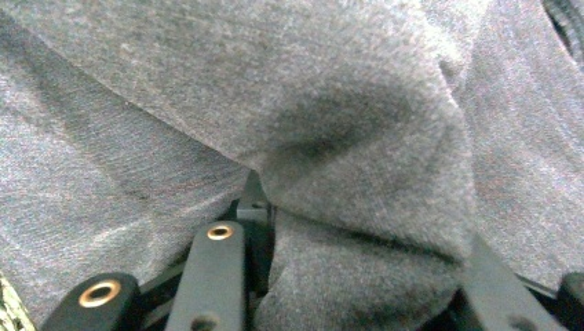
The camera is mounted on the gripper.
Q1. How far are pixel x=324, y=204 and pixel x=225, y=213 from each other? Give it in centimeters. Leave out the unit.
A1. 3.9

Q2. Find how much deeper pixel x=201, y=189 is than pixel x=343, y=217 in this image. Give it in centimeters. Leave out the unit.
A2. 2.9

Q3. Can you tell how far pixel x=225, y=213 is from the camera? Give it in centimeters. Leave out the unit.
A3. 9.4

